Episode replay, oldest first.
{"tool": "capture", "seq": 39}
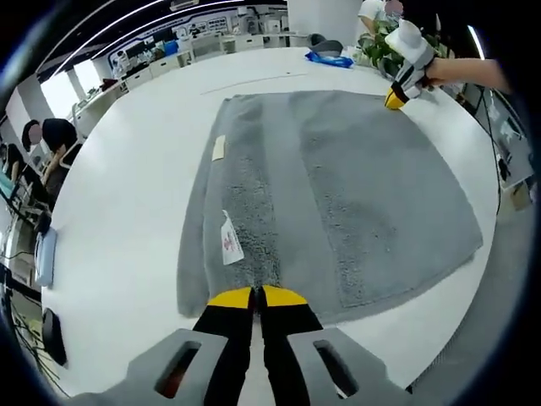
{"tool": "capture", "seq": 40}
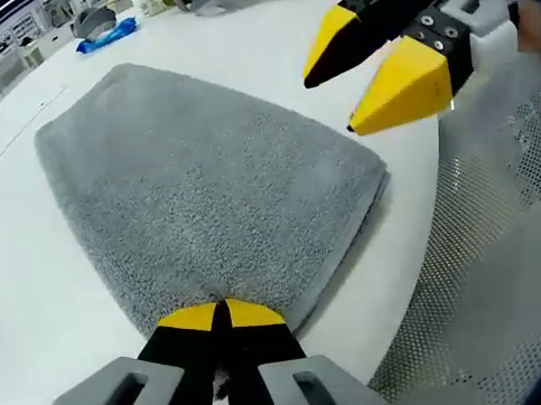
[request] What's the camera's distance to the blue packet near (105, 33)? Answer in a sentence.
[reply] It's 0.366 meters away.
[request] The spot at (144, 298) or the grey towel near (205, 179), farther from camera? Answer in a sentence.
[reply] The grey towel near (205, 179) is more distant.
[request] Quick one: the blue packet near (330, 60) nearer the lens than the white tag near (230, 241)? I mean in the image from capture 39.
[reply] nope
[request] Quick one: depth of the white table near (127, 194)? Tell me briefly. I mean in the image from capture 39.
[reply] Looks like 0.185 meters.
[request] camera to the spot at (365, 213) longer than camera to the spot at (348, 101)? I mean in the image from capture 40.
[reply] nope
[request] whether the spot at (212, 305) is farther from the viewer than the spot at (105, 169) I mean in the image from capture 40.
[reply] nope
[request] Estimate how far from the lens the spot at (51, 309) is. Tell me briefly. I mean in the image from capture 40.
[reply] About 0.107 meters from the camera.
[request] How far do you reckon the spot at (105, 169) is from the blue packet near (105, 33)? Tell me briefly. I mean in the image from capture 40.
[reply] Around 0.525 meters.
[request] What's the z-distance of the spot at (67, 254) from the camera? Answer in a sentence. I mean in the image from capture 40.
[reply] That's 0.131 meters.
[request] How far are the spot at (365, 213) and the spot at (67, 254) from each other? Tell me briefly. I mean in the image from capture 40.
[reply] roughly 0.217 meters
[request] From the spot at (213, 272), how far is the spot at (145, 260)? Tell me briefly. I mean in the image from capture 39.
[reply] 0.078 meters
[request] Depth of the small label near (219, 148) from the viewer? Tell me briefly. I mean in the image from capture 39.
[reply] Close to 0.188 meters.
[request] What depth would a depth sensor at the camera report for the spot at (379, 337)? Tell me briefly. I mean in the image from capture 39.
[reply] Somewhere near 0.089 meters.
